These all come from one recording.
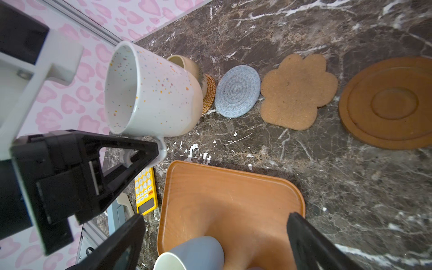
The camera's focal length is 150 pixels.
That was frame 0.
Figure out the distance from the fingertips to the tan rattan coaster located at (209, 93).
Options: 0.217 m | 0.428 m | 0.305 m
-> 0.305 m
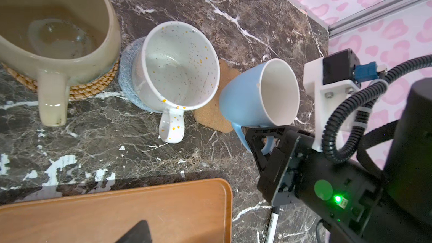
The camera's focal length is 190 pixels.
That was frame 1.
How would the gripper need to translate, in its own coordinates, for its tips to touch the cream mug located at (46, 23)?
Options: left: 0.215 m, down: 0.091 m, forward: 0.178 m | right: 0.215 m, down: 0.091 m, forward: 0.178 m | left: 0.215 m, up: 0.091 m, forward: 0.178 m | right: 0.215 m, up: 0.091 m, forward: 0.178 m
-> left: 0.215 m, up: 0.091 m, forward: 0.178 m
